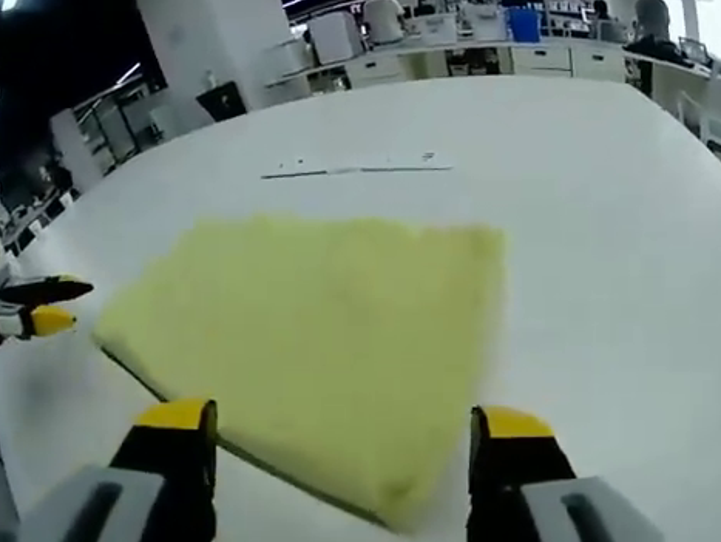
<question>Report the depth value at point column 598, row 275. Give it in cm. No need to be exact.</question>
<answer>19 cm</answer>
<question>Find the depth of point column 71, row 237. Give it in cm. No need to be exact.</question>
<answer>65 cm</answer>
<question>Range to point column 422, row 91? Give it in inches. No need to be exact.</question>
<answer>28 in</answer>
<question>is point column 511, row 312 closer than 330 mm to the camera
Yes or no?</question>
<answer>yes</answer>
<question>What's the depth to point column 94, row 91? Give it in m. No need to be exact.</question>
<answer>3.85 m</answer>
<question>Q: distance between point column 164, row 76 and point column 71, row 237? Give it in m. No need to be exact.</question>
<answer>2.83 m</answer>
